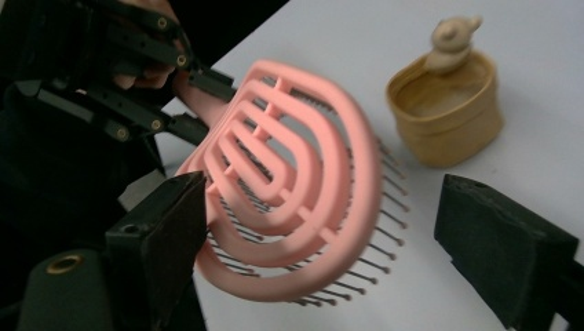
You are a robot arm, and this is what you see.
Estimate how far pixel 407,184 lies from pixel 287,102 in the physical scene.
approx. 187 mm
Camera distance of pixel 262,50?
approx. 504 mm
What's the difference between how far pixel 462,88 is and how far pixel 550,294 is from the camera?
approx. 193 mm
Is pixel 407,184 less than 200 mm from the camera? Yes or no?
no
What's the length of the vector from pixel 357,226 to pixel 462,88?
approx. 226 mm
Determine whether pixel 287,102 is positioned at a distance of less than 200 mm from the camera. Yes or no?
yes
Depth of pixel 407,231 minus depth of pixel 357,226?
approx. 169 mm
